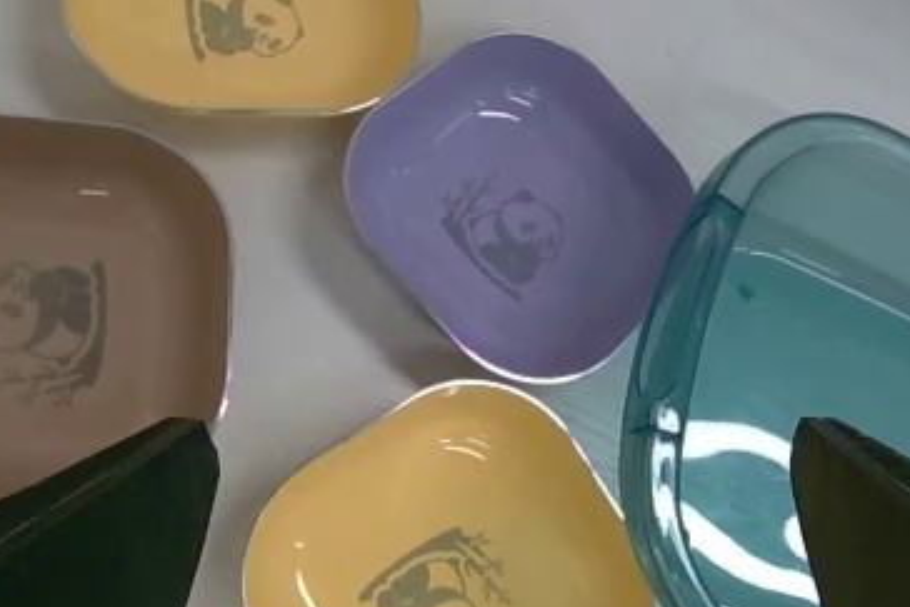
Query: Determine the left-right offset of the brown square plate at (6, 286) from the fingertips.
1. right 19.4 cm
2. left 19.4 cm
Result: 2
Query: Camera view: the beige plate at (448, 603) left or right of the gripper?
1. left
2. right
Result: 1
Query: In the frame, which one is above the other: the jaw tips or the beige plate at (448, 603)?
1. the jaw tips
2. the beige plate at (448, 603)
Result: 1
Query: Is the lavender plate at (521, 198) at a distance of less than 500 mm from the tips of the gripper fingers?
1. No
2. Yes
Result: 2
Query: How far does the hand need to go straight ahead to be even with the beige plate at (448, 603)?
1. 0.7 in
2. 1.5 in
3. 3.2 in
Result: 3
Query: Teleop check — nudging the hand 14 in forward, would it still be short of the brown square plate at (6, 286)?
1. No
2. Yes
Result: 1
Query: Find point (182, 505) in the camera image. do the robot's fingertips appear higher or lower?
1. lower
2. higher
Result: 2
